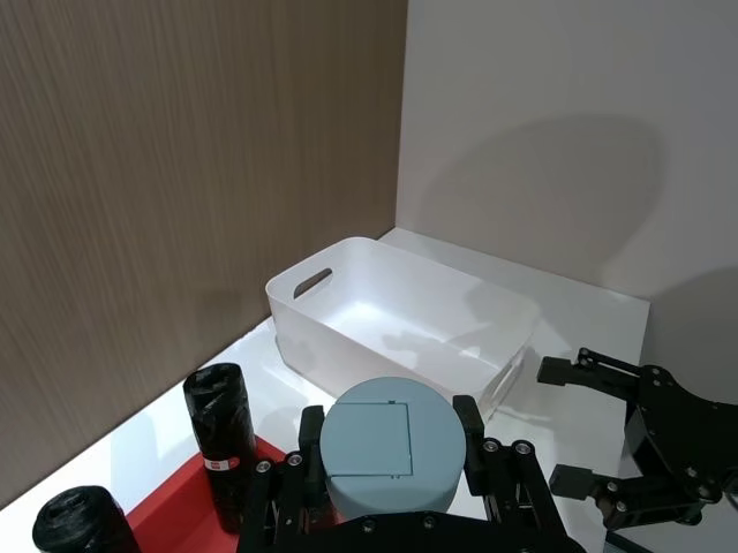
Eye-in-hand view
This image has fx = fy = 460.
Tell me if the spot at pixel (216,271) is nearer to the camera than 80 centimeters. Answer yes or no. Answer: Yes.
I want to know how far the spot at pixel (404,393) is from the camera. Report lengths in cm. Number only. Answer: 17.2
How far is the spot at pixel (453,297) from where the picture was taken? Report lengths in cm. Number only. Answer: 61.8
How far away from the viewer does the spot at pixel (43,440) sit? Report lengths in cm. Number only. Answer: 45.0
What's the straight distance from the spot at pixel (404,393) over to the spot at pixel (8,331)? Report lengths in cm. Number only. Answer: 39.7
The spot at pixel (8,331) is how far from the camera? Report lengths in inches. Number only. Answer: 15.5
